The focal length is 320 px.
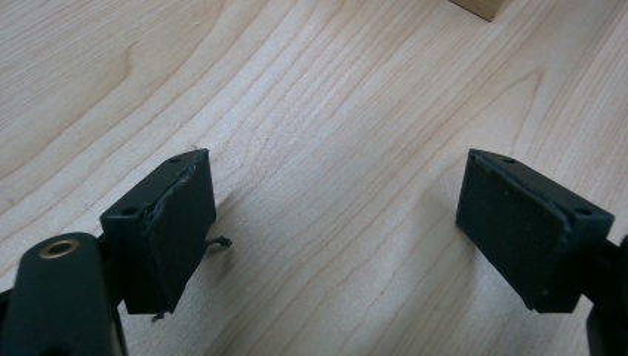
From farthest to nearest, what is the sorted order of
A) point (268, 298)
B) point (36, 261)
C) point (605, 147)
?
point (605, 147) > point (268, 298) > point (36, 261)

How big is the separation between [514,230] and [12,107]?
0.166 metres

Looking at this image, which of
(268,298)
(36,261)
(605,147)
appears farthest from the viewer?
(605,147)

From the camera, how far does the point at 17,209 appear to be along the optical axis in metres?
0.102

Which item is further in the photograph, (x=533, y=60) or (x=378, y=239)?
(x=533, y=60)

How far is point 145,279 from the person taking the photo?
0.210ft

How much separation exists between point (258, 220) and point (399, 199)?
4.5 centimetres

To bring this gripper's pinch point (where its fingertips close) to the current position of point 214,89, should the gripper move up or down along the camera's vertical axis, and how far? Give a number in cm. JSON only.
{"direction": "up", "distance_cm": 2.9}

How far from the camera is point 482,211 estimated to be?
2.99 inches

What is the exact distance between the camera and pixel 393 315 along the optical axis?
89mm

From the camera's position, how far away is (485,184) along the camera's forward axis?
75 mm

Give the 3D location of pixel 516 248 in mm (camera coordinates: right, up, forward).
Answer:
(41, -14, 65)

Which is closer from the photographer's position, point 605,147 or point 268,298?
point 268,298

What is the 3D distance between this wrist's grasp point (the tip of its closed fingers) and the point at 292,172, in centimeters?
1.2

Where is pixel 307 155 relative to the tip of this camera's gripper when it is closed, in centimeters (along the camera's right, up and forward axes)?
(-0.7, 0.3, 0.3)

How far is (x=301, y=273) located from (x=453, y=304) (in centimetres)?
4.4

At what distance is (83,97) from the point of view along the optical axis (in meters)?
0.121

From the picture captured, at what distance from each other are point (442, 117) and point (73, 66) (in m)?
0.145

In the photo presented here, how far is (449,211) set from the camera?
0.102m

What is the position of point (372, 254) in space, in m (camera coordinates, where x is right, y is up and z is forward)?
(0.018, -0.023, 0.096)

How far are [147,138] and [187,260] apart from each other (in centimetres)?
5.7

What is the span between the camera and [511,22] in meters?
0.138

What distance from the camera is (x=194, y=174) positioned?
0.081m

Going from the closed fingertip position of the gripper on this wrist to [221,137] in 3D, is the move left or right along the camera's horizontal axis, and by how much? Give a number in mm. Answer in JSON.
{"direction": "left", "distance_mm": 37}

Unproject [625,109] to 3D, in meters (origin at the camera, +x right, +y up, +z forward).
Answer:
(0.116, 0.026, 0.119)

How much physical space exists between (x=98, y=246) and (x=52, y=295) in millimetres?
12

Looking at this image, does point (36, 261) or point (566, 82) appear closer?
point (36, 261)
